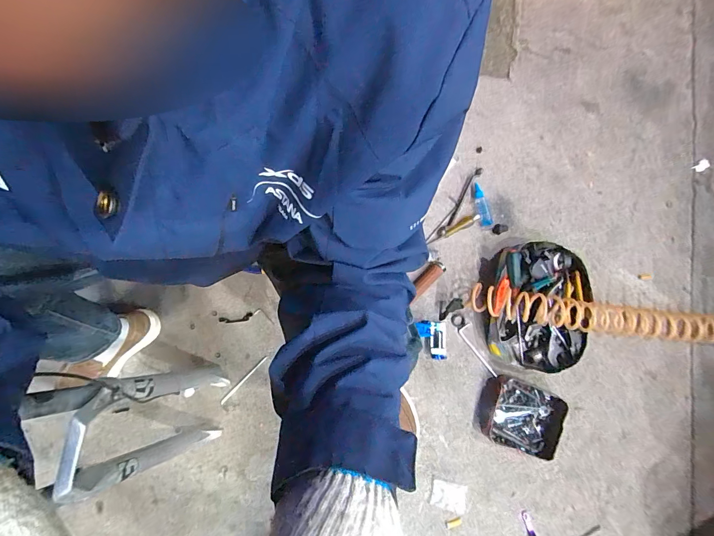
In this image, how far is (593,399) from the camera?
0.85 meters

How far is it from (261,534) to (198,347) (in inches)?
18.06

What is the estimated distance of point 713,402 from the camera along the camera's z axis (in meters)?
0.81

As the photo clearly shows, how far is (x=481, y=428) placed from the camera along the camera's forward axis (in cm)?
83.4

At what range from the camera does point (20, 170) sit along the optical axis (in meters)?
0.21

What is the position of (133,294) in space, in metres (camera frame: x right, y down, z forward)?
(-0.575, 0.070, 0.907)

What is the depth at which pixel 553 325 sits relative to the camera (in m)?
0.85

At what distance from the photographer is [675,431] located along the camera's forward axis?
80.8 centimetres

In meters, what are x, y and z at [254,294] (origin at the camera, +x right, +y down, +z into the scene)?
(-0.268, 0.070, 0.926)

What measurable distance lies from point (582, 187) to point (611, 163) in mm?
146

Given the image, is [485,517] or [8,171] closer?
[8,171]

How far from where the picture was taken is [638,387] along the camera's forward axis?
0.84m

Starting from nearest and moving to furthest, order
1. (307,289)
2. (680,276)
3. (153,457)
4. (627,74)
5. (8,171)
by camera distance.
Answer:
(8,171), (307,289), (153,457), (680,276), (627,74)

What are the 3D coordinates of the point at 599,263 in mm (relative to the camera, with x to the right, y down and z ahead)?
(634, -13, 920)

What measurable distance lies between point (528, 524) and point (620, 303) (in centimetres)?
56.4

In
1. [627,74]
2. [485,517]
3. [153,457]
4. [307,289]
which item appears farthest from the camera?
[627,74]

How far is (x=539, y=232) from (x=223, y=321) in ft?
2.85

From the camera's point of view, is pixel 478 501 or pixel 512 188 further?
pixel 512 188

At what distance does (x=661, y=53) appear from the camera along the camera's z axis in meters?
1.06

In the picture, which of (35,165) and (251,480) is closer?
(35,165)

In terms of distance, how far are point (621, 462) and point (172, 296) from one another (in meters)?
1.16

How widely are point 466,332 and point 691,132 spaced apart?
0.82 m

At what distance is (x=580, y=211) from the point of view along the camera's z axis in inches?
38.41
